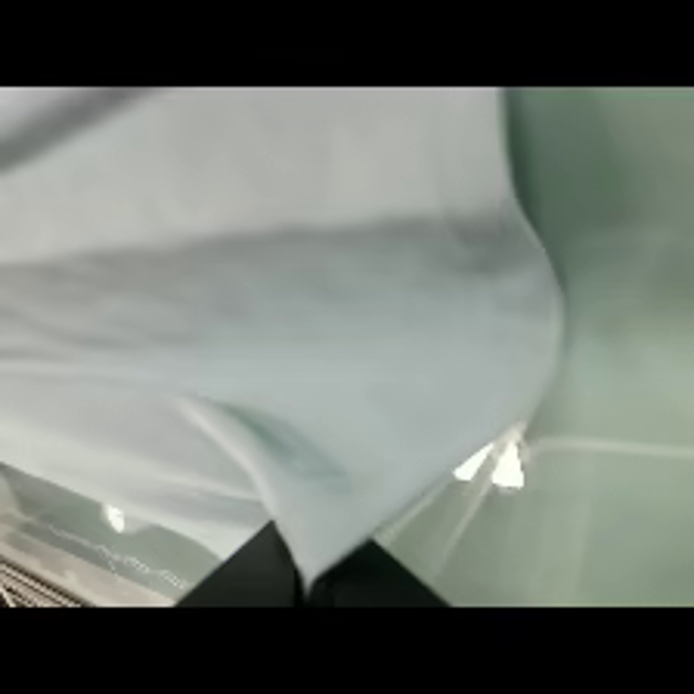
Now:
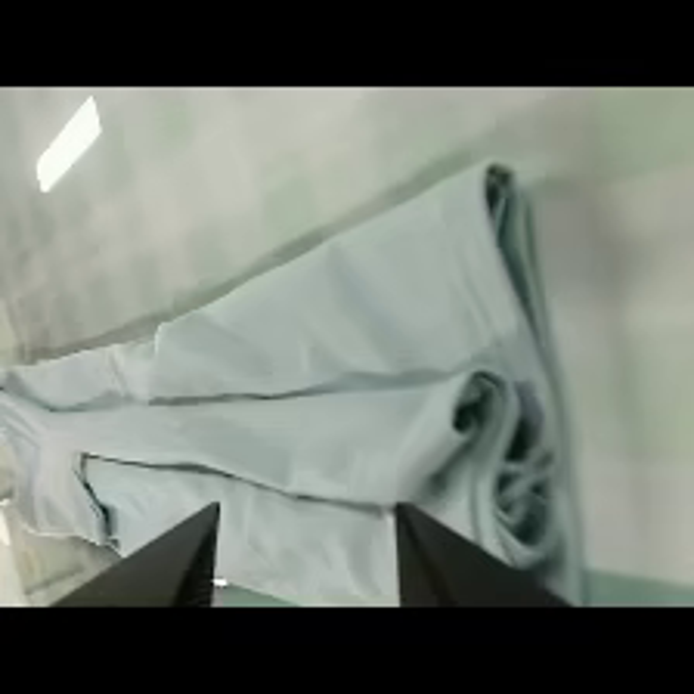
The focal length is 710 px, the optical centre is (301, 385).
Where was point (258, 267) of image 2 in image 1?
out of view
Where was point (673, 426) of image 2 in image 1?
out of view
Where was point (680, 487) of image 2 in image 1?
out of view
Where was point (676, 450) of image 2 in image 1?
out of view
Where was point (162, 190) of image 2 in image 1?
out of view
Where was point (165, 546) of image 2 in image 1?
on the gripper
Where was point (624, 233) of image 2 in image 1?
out of view
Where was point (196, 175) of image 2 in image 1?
out of view
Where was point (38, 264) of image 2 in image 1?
out of view
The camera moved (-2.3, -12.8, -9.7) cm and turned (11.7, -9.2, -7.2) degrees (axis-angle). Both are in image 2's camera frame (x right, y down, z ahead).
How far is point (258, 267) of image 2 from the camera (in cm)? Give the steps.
In image 1: out of view, so can't triangulate
Depth by eye ≈ 33.9 cm
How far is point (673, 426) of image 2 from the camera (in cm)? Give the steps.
In image 1: out of view, so can't triangulate
Depth by eye ≈ 20.2 cm
